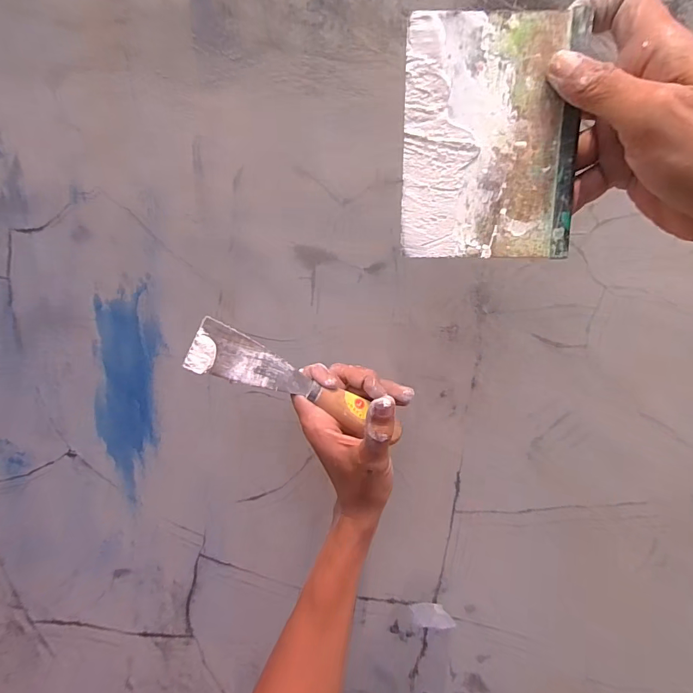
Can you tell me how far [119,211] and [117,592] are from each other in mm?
464

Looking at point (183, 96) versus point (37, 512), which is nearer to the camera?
point (183, 96)

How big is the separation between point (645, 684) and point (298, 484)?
44.7 cm

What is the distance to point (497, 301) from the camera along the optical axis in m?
0.34

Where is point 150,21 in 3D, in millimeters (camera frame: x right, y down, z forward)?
(-144, -238, 302)

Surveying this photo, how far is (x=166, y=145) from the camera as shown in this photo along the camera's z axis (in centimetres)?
33.0

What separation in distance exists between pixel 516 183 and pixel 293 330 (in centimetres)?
21.6

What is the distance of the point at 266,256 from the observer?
356 millimetres

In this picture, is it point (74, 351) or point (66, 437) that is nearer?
point (74, 351)

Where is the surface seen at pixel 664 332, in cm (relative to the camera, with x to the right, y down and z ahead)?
(25.2, -1.1, 32.7)

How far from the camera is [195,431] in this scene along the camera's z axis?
432 mm

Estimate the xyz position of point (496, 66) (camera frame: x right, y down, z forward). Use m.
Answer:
(0.075, -0.140, 0.207)

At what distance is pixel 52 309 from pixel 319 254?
0.877 feet

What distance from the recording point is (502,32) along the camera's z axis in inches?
8.01

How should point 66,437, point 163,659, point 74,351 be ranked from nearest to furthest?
point 74,351
point 66,437
point 163,659

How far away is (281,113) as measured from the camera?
0.31 m

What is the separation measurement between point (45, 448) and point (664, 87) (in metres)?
0.59

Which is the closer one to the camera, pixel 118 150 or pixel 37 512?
pixel 118 150

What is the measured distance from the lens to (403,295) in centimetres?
35.1

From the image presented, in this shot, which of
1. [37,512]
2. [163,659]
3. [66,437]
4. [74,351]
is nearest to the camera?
[74,351]

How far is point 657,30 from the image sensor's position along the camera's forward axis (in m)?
0.18

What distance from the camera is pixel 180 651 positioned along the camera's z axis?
1.790 ft

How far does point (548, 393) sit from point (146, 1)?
1.438 ft
